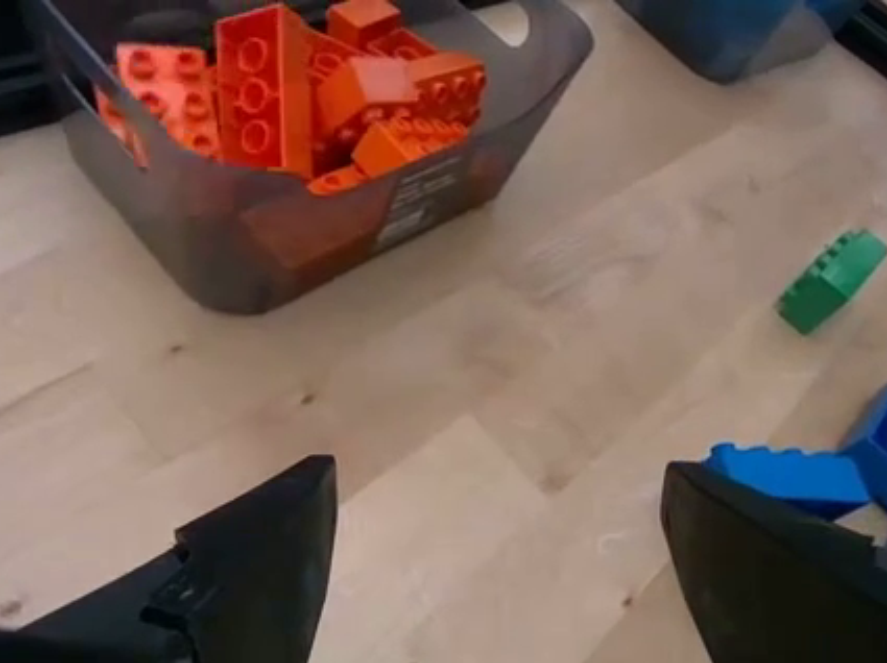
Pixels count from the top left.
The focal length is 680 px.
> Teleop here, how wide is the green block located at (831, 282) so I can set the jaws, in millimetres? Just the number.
26
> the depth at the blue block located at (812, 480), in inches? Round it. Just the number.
10
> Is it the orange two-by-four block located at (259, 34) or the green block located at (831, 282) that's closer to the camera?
orange two-by-four block
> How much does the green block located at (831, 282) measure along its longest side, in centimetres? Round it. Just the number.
7
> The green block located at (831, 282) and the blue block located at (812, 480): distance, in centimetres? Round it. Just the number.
12
